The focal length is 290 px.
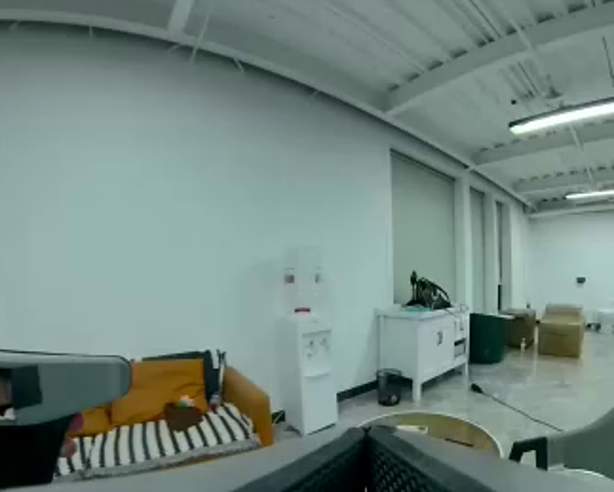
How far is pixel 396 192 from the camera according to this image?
3.112m

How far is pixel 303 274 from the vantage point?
1.948 metres

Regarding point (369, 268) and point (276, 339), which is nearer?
point (276, 339)

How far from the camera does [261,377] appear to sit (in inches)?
77.20

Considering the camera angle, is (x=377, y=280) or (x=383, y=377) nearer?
(x=383, y=377)

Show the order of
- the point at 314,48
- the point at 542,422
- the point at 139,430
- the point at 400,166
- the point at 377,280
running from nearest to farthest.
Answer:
the point at 139,430 < the point at 542,422 < the point at 314,48 < the point at 377,280 < the point at 400,166

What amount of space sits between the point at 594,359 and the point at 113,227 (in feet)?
16.309

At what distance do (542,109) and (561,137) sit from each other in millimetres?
651

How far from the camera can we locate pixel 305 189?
2.319 meters

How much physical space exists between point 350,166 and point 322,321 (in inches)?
56.88

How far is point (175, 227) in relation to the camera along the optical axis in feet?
5.930

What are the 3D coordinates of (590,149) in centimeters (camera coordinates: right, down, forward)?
(374.8, -152.0, 274.2)

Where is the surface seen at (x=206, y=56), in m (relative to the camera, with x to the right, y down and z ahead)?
(-0.780, -1.397, 1.991)

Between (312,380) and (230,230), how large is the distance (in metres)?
1.149

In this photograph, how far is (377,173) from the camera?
2.764m

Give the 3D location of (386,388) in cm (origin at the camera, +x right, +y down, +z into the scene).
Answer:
(67.0, 125.1, 225.8)

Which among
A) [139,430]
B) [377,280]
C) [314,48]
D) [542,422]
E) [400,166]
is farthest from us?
[400,166]

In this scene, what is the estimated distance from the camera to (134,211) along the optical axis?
168.8cm

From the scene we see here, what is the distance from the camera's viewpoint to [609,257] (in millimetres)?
3718

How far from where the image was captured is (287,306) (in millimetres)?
1980

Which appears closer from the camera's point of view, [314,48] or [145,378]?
[145,378]

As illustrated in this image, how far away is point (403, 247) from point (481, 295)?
87.00 inches

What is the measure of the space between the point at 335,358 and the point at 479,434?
4.938 ft
